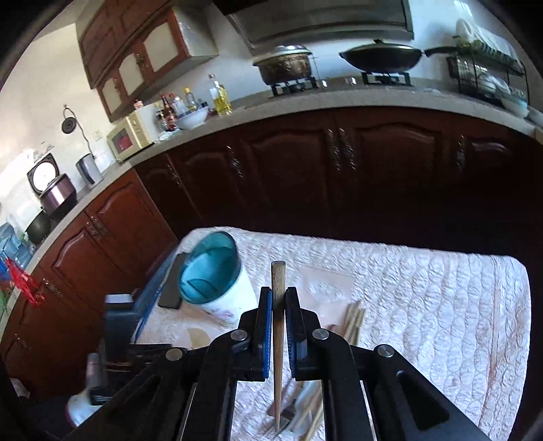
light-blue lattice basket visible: No.
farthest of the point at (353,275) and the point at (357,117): The point at (357,117).
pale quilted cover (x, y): (424,305)
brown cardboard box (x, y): No brown cardboard box in view.
